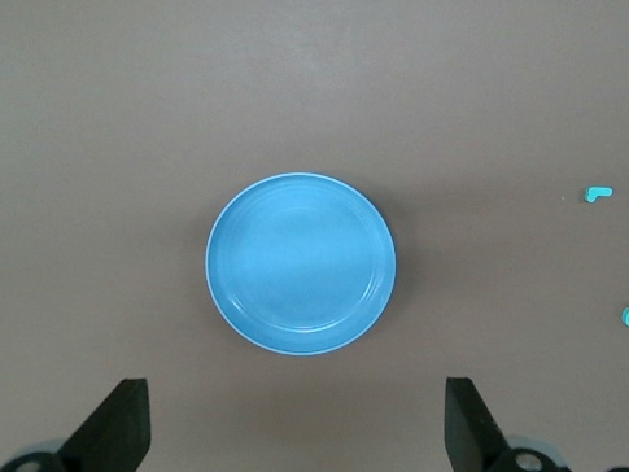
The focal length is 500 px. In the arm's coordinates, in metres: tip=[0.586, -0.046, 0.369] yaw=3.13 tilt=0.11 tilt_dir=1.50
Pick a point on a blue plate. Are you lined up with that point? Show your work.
Blue plate: at (301, 263)
Spot straight below the gripper: (323, 190)
Error right in the picture ~ -0.025 m
Error up in the picture ~ -0.080 m
Picture right, in the arm's axes = (cos(yaw), sin(yaw)) = (cos(3.13), sin(3.13)) = (-1.000, 0.012)
Picture up, in the arm's axes = (-sin(yaw), cos(yaw)) = (-0.012, -1.000)
Move = error right * picture right + error up * picture up = -0.025 * (-1.000, 0.012) + (-0.080) * (-0.012, -1.000) = (0.026, 0.080) m
Goal = tip + move = (0.586, -0.046) + (0.026, 0.080) = (0.612, 0.034) m
Length of the move = sqrt(0.026**2 + 0.080**2) = 0.084 m
Lined up (within 0.02 m)? 0.084 >= 0.02, so no
